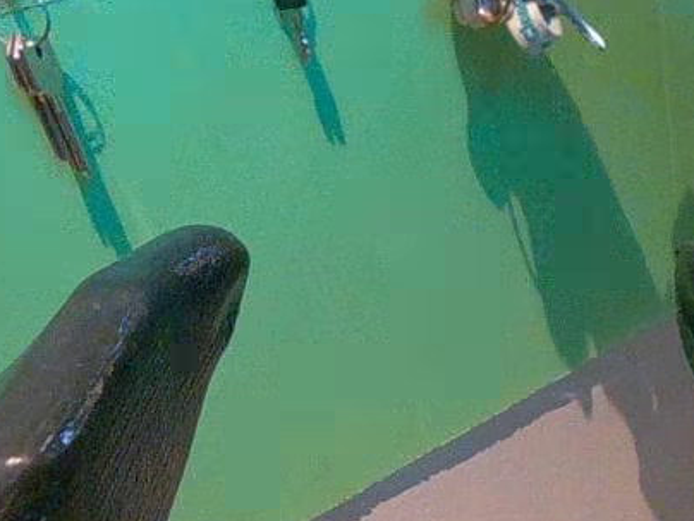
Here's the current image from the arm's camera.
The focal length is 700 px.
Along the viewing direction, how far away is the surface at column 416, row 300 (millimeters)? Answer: 369 millimetres
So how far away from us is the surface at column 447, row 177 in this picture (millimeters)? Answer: 351 millimetres
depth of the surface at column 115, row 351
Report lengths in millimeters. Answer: 70 millimetres
